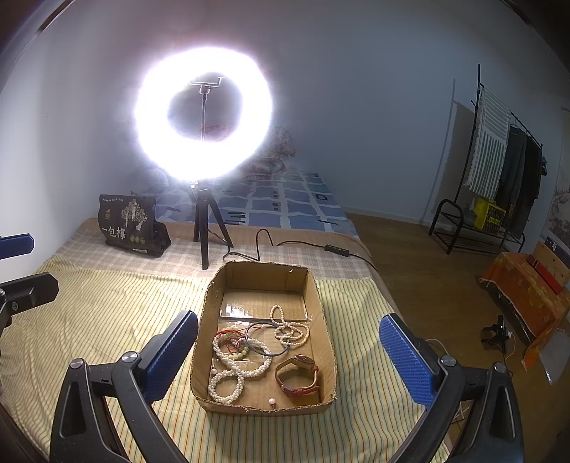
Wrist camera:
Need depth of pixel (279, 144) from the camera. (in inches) about 42.5 in
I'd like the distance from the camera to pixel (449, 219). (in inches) about 57.0 in
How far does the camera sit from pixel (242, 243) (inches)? about 23.1 in
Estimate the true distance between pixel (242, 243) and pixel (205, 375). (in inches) about 15.2 in
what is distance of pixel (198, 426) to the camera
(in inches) about 7.6 in
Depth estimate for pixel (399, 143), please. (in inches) about 60.6 in
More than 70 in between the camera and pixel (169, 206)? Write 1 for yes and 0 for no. 0
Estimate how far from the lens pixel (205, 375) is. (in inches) about 9.7 in
